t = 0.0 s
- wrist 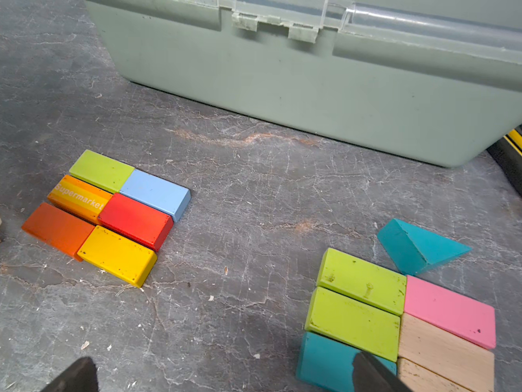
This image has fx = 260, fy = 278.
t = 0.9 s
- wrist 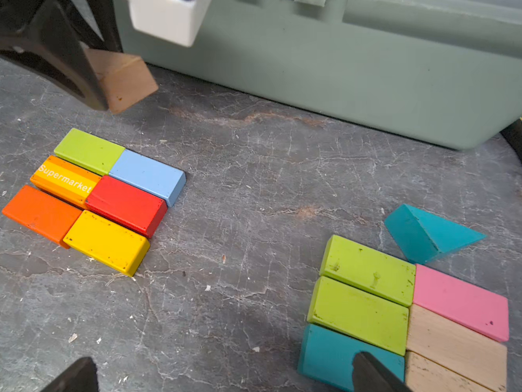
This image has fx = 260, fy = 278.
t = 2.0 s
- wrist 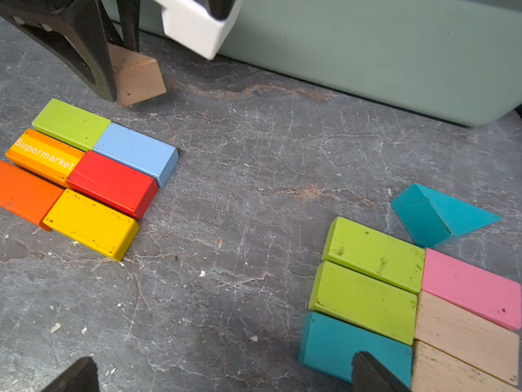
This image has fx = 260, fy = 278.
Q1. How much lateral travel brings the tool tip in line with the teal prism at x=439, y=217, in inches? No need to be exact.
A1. 6 in to the right.

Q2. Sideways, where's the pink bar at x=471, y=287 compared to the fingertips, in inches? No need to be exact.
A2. 6 in to the right.

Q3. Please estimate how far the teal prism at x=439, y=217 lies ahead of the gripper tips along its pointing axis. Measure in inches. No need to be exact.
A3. 4 in.

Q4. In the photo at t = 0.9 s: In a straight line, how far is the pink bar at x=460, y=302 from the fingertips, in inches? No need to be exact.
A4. 7 in.

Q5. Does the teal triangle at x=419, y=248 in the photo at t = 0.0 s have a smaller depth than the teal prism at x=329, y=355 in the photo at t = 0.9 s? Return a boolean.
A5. False

